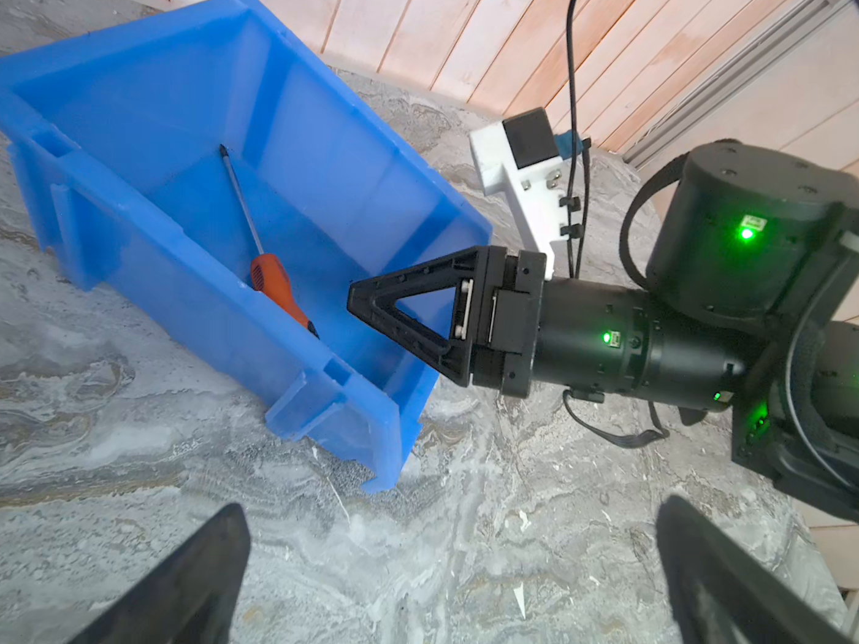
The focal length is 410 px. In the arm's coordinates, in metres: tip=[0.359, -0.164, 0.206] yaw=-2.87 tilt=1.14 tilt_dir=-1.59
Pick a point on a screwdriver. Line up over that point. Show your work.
Screwdriver: at (270, 279)
Spot straight below the gripper: (267, 558)
Gap right in the picture ≈ -0.039 m
Gap up in the picture ≈ 0.144 m
Picture right, in the arm's axes = (cos(yaw), sin(yaw)) = (cos(-2.87), sin(-2.87)) = (-0.963, -0.268)
Picture up, in the arm's axes = (-sin(yaw), cos(yaw)) = (0.268, -0.963)
Move = gap right × picture right + gap up × picture up = -0.039 × (-0.963, -0.268) + 0.144 × (0.268, -0.963) = (0.076, -0.128) m
Goal = tip + move = (0.359, -0.164) + (0.076, -0.128) = (0.435, -0.292) m
Length of the move = √(0.076² + (-0.128)²) = 0.149 m
Lined up before moving (within 0.02 m)? 0.149 ≥ 0.02, so no
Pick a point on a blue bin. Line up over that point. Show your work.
Blue bin: at (118, 105)
Spot straight below the gripper: (267, 558)
Gap right in the picture ≈ -0.131 m
Gap up in the picture ≈ 0.177 m
Picture right, in the arm's axes = (cos(yaw), sin(yaw)) = (cos(-2.87), sin(-2.87)) = (-0.963, -0.268)
Picture up, in the arm's axes = (-sin(yaw), cos(yaw)) = (0.268, -0.963)
Move = gap right × picture right + gap up × picture up = -0.131 × (-0.963, -0.268) + 0.177 × (0.268, -0.963) = (0.174, -0.135) m
Goal = tip + move = (0.359, -0.164) + (0.174, -0.135) = (0.533, -0.299) m
Length of the move = √(0.174² + (-0.135)²) = 0.220 m
Lined up before moving (within 0.02 m)? 0.220 ≥ 0.02, so no
